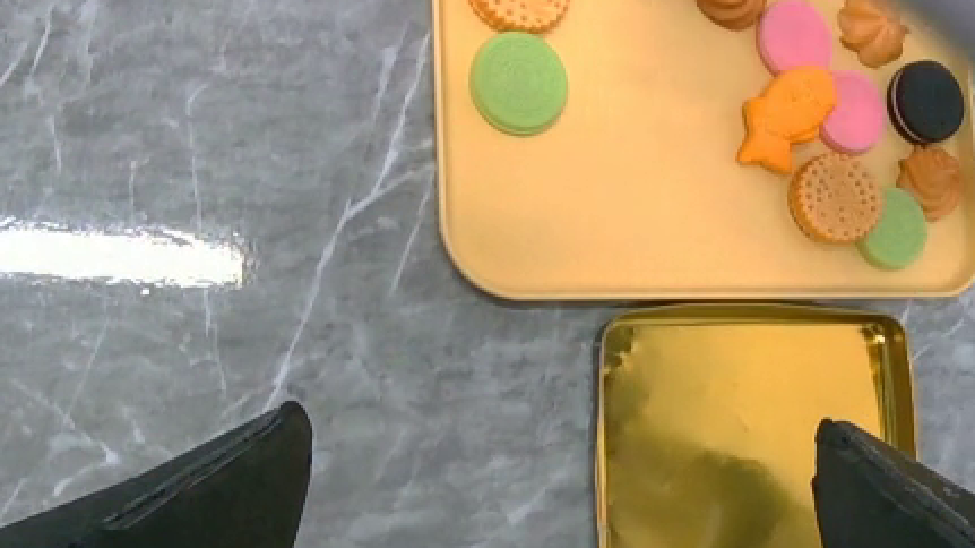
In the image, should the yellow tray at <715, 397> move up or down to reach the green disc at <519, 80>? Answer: Up
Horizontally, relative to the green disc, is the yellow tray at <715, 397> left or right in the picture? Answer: Right
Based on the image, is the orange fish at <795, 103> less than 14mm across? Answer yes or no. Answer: No
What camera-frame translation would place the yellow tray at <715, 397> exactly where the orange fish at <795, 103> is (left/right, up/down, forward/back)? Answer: Right 41mm / up 145mm / forward 12mm
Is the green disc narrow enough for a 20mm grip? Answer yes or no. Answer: No
